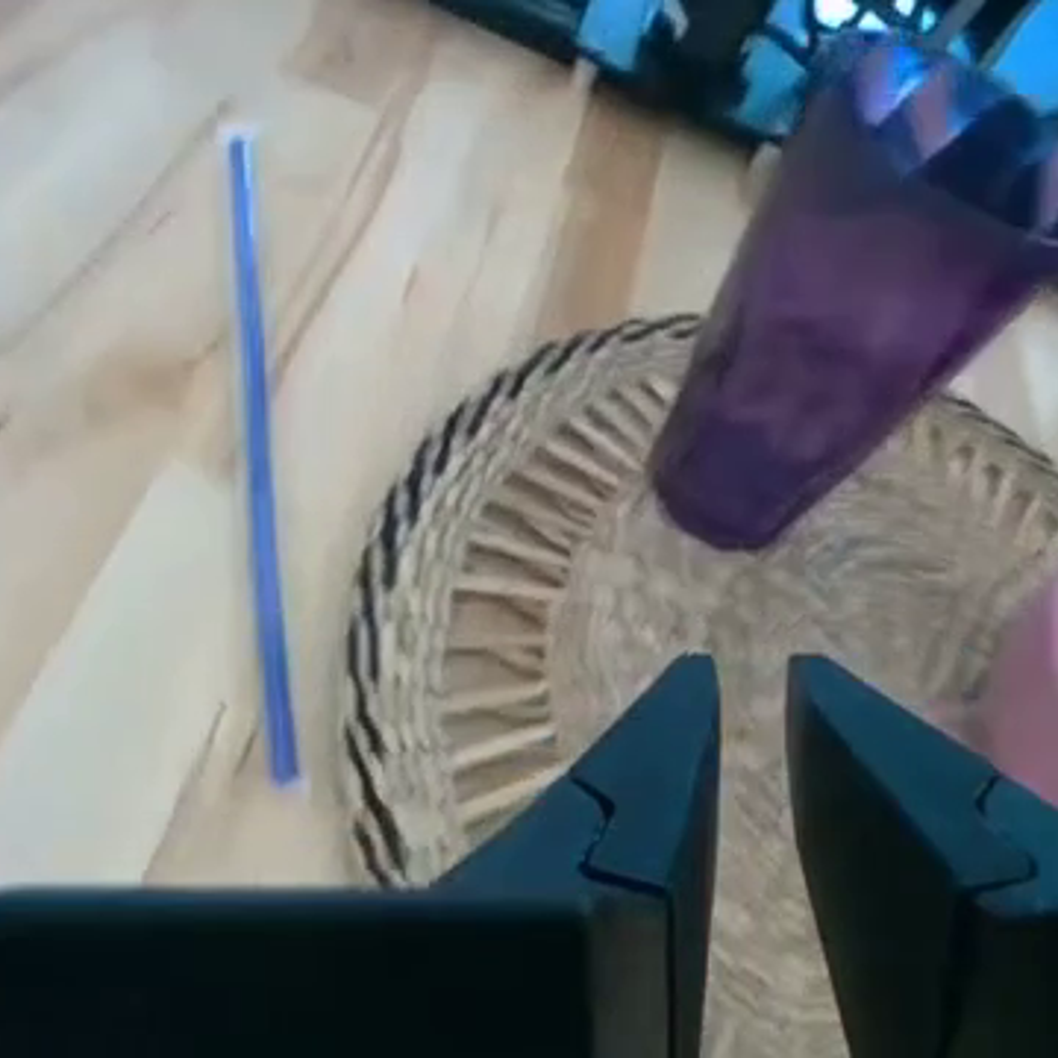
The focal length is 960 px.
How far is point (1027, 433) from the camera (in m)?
0.492
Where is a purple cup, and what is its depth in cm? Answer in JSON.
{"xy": [936, 210], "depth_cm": 23.9}
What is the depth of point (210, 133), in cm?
38.7
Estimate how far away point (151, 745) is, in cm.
25.1
